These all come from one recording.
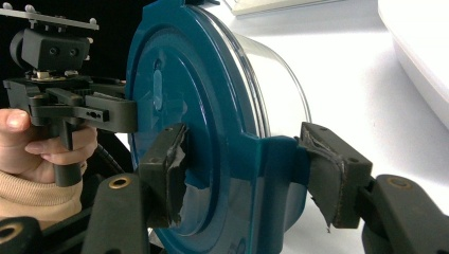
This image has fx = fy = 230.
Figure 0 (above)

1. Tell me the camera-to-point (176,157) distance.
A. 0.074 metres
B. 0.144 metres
A
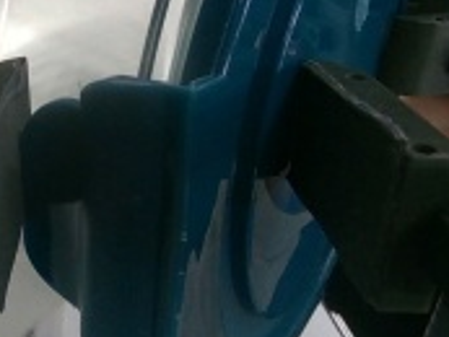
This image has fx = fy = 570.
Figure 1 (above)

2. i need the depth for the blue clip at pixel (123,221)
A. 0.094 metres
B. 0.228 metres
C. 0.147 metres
A
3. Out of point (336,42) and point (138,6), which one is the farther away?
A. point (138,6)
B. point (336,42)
B
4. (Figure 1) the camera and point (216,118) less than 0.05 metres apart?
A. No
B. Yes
A
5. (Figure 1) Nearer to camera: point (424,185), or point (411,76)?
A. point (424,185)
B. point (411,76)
A
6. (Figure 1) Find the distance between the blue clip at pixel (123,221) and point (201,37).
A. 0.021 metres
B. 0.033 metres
B
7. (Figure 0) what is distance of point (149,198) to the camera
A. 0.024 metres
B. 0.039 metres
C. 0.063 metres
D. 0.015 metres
C
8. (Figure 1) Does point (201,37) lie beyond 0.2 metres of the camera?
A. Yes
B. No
B
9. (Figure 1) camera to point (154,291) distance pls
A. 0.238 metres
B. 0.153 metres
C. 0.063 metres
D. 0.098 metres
D
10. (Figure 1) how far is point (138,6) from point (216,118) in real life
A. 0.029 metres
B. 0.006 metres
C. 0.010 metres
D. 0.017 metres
A
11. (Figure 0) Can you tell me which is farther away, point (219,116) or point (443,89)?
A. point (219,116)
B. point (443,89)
B
